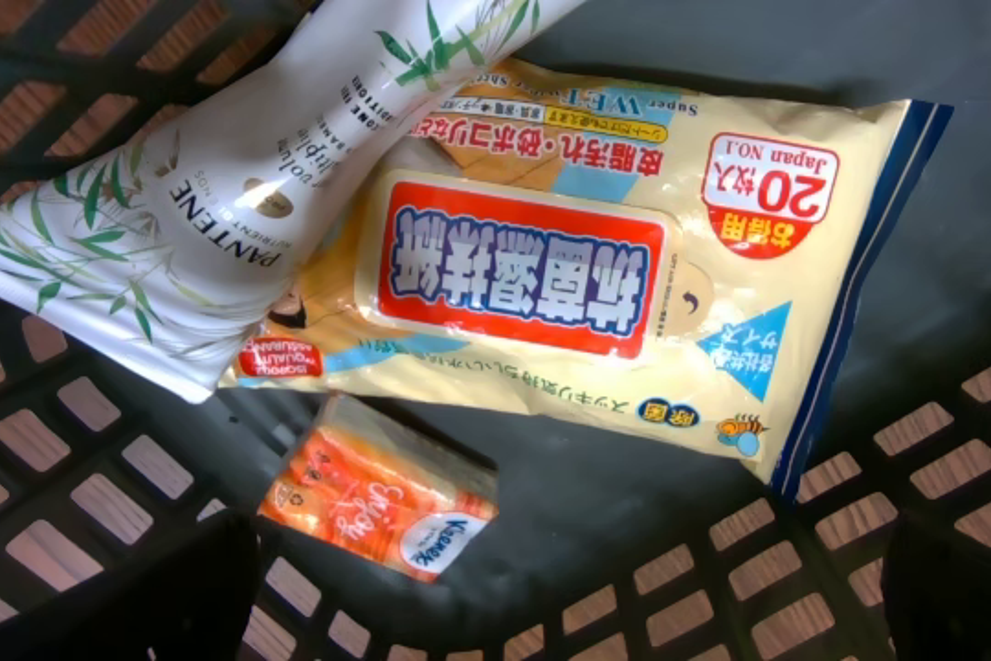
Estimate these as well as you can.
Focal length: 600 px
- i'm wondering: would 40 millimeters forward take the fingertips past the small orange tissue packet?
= no
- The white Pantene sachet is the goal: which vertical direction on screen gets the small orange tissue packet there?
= up
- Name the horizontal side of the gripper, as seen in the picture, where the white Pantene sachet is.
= left
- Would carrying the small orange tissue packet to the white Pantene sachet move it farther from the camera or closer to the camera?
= closer
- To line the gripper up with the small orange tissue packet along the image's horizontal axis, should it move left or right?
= left
